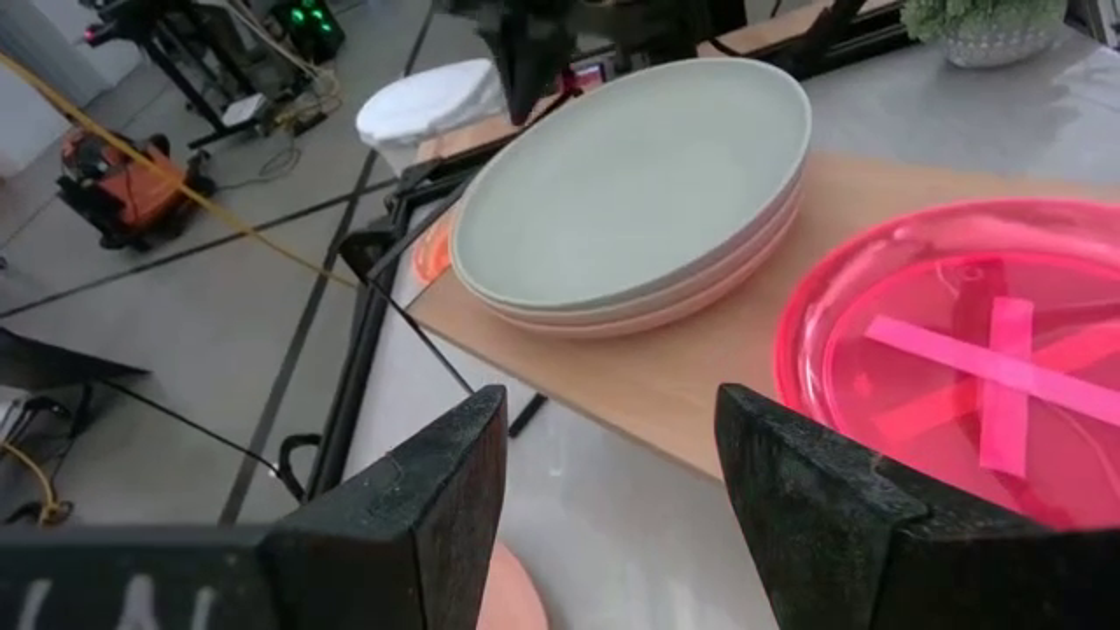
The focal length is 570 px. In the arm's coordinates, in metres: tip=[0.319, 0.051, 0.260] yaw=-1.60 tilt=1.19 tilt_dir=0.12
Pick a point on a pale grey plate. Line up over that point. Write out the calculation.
Pale grey plate: at (637, 175)
Spot straight below the gripper: (718, 618)
Gap right in the picture ~ 0.002 m
Gap up in the picture ~ 0.239 m
Picture right, in the arm's axes = (cos(yaw), sin(yaw)) = (cos(-1.60), sin(-1.60)) = (-0.029, -1.000)
Picture up, in the arm's axes = (-sin(yaw), cos(yaw)) = (1.000, -0.029)
Move = gap right * picture right + gap up * picture up = 0.002 * (-0.029, -1.000) + 0.239 * (1.000, -0.029) = (0.239, -0.009) m
New position = tip + move = (0.319, 0.051) + (0.239, -0.009) = (0.558, 0.042) m
Length of the move = sqrt(0.239**2 + (-0.009)**2) = 0.239 m
Lined up to begin with (within 0.02 m)? 0.239 >= 0.02, so no
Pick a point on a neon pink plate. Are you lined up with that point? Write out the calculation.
Neon pink plate: at (972, 350)
Spot straight below the gripper: (718, 618)
Gap right in the picture ~ 0.111 m
Gap up in the picture ~ 0.078 m
Picture right, in the arm's axes = (cos(yaw), sin(yaw)) = (cos(-1.60), sin(-1.60)) = (-0.029, -1.000)
Picture up, in the arm's axes = (-sin(yaw), cos(yaw)) = (1.000, -0.029)
Move = gap right * picture right + gap up * picture up = 0.111 * (-0.029, -1.000) + 0.078 * (1.000, -0.029) = (0.075, -0.113) m
New position = tip + move = (0.319, 0.051) + (0.075, -0.113) = (0.394, -0.062) m
Length of the move = sqrt(0.075**2 + (-0.113)**2) = 0.136 m
Lined up (within 0.02 m)? 0.136 >= 0.02, so no
